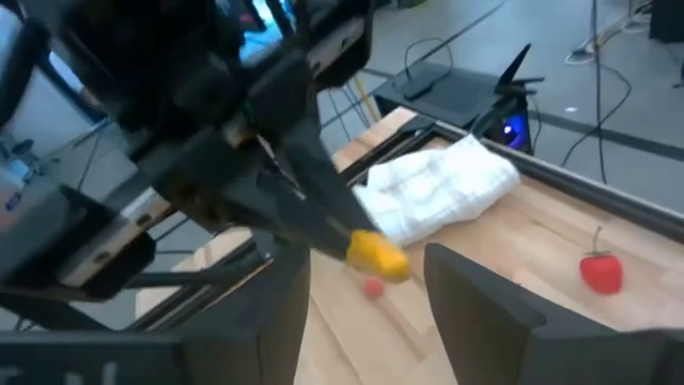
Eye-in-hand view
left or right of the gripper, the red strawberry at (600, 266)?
Right

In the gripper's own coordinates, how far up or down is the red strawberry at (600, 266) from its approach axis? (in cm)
15.2 cm down

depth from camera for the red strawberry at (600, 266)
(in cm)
37.6 cm

